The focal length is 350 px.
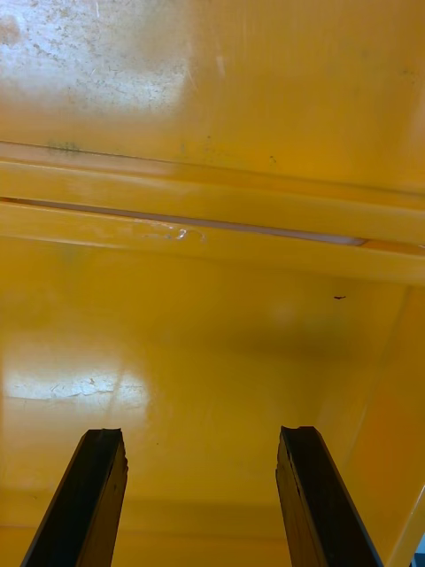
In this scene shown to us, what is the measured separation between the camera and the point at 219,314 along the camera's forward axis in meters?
0.234

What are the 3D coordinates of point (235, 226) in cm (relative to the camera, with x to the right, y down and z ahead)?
(1.4, -2.1, 15.0)

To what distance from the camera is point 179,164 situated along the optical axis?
201mm

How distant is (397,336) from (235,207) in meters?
0.172

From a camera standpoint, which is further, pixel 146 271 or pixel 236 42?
pixel 146 271

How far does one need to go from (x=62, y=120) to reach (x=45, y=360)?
15.6 cm

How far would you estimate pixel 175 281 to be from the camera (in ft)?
0.740

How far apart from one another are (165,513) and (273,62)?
344mm

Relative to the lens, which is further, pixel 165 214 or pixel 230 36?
pixel 230 36

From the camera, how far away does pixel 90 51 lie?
18.1 cm

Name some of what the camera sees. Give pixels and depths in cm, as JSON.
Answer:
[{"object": "yellow bins", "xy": [213, 337], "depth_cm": 24.0}]

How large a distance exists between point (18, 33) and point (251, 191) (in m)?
0.150

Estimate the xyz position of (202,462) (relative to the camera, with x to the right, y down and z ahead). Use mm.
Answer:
(-1, 150, 277)

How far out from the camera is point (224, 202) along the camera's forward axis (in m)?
0.146

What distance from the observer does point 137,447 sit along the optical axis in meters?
0.270

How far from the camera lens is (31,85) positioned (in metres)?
0.185

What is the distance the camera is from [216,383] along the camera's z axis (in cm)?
25.2

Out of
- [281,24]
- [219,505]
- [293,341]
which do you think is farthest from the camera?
[219,505]
